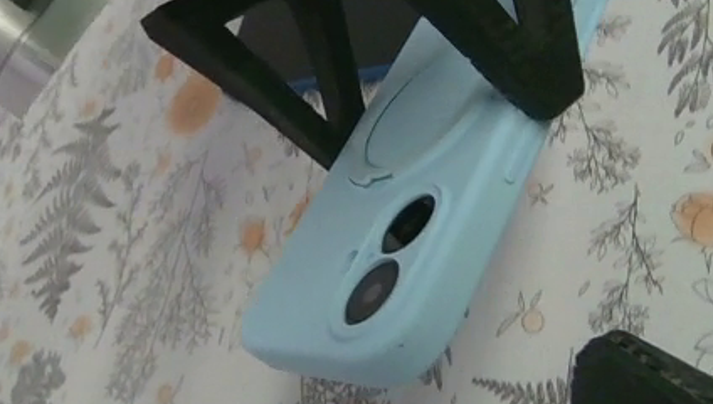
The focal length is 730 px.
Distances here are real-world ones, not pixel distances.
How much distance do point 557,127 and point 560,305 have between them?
0.073 meters

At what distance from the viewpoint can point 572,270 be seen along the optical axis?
28.2 centimetres

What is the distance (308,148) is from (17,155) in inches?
16.39

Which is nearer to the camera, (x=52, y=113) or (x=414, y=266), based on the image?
(x=414, y=266)

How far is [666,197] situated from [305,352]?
166 millimetres

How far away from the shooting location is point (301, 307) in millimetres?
176

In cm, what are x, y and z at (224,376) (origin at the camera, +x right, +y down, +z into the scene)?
(-6.3, 8.2, 34.8)

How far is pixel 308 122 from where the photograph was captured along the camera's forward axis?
0.225 metres

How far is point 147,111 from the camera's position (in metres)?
0.475

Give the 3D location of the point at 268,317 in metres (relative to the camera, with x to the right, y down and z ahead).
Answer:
(-0.023, 0.029, 0.188)

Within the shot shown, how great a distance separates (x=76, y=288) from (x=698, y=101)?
13.67 inches

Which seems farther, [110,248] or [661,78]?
[110,248]

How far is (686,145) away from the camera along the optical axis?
10.94 inches

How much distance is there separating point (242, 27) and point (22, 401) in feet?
0.862

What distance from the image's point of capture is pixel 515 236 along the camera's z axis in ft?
0.979

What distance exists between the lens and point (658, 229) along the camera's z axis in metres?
0.272

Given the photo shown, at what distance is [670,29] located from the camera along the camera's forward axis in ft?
0.977

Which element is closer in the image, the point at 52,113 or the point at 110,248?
the point at 110,248

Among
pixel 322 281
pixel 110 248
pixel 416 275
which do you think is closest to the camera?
pixel 416 275

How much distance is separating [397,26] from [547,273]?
0.144 metres

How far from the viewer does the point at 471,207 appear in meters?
0.154

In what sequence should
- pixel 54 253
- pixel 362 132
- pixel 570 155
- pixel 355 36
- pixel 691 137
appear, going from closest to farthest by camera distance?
pixel 362 132
pixel 691 137
pixel 570 155
pixel 355 36
pixel 54 253

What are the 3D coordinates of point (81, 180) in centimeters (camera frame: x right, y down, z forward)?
(-19.1, -1.4, 48.6)
